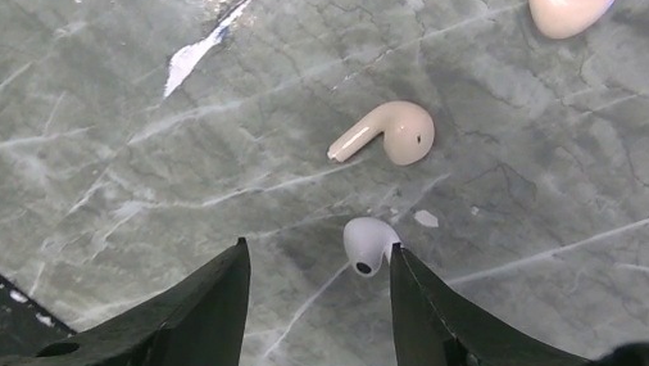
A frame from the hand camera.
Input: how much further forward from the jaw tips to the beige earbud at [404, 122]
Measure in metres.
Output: 0.023 metres.
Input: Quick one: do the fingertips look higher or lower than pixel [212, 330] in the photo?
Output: Higher.
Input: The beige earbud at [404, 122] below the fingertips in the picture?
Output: No.
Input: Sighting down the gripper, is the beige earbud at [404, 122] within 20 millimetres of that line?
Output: No.
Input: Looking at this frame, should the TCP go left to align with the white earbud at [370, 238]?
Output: No.
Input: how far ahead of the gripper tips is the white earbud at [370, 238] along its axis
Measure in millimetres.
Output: 8 millimetres.
